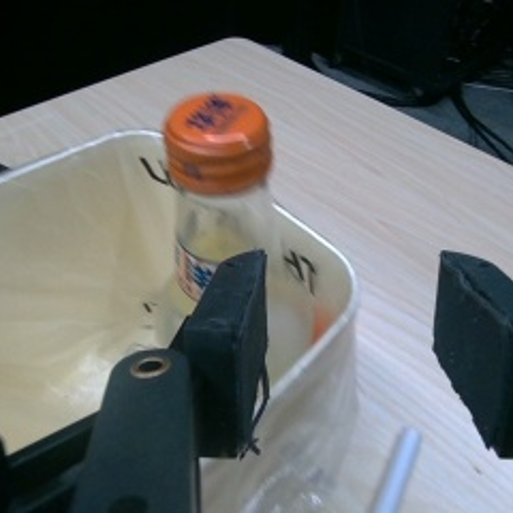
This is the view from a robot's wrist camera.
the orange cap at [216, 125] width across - 2.6 cm
